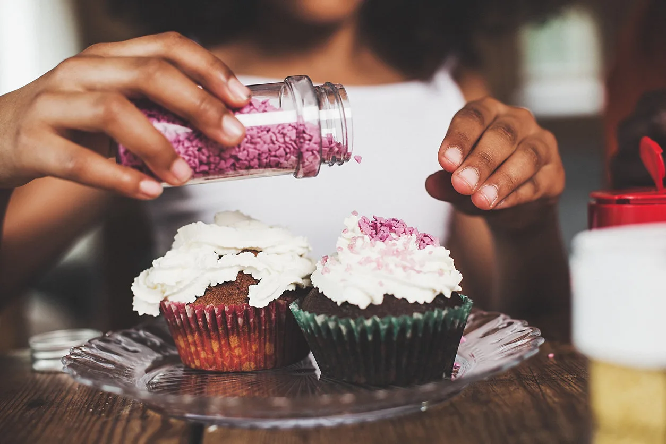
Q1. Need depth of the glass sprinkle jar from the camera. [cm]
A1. ~37.4 centimeters

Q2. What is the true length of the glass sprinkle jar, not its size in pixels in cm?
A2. ~9.9 centimeters

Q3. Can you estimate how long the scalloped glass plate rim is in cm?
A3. ~17.5 centimeters

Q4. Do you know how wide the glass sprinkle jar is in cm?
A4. ~3.7 centimeters

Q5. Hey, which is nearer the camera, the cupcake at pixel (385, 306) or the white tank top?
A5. the cupcake

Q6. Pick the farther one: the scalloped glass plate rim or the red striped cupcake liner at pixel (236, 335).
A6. the red striped cupcake liner

